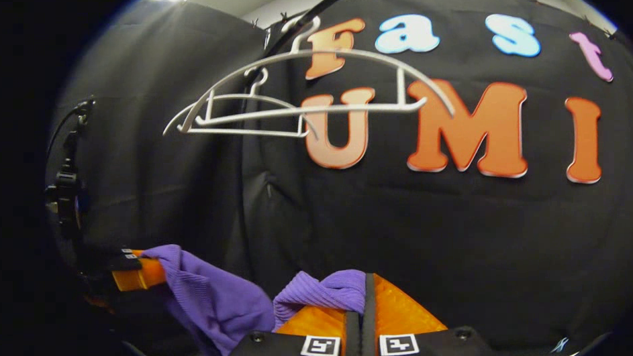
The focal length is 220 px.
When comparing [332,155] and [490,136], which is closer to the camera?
[490,136]

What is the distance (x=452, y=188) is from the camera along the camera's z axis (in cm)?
54.8

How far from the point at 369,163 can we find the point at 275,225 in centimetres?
63.8

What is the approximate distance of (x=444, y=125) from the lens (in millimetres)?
545

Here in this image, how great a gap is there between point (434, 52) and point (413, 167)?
464 mm

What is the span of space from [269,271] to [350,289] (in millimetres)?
1084

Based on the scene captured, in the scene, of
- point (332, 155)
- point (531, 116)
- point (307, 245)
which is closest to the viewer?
point (531, 116)

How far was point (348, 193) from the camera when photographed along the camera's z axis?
789 millimetres

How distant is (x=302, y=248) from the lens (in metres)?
1.044

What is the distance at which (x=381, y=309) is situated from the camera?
0.087 m

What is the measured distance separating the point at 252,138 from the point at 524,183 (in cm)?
112.5

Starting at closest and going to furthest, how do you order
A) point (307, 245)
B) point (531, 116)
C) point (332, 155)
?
point (531, 116) < point (332, 155) < point (307, 245)

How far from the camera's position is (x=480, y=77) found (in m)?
0.444

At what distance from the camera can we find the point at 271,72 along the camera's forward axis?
98.1 centimetres

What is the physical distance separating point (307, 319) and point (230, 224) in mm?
998

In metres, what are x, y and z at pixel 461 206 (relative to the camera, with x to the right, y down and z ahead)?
(0.431, 0.099, 0.533)

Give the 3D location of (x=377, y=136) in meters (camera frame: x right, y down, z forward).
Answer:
(0.203, -0.162, 0.694)

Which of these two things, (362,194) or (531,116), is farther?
(362,194)

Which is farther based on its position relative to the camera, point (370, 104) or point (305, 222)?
point (305, 222)

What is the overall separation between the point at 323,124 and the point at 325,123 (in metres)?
0.011

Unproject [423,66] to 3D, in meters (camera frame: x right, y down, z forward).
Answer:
(0.331, -0.429, 0.554)

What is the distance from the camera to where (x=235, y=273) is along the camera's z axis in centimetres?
96.8

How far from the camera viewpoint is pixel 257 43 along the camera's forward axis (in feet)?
3.188
